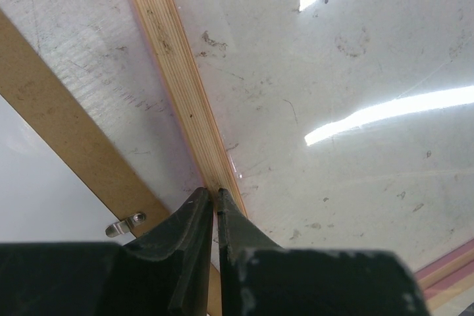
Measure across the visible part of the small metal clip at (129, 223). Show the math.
Physical size ~ 2.3 cm
Opposite edges: (106, 234), (145, 216)
Size in pixels = sqrt((145 - 106)**2 + (234 - 216)**2) = 43 px
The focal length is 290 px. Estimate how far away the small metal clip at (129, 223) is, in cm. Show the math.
Distance = focal length * physical size / size in pixels = 290 * 2.3 / 43 = 15.5 cm
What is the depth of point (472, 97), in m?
0.22
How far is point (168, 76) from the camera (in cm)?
14.3
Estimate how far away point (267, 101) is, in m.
0.17
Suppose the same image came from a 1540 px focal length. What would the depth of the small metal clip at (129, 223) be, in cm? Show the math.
Distance = focal length * physical size / size in pixels = 1540 * 2.3 / 43 = 82.4 cm
